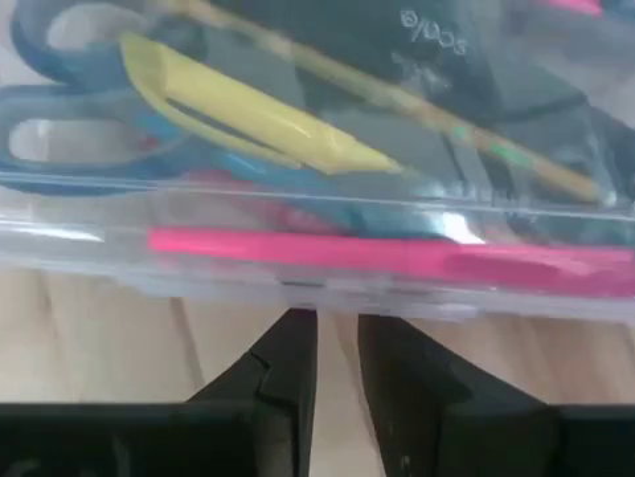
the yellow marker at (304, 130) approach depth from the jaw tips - 0.036 meters
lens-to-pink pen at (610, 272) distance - 0.120 meters
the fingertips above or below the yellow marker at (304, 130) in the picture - Below
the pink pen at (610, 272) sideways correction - Right 0.077 meters
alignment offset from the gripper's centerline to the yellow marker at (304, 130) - Left 0.008 meters, up 0.042 meters
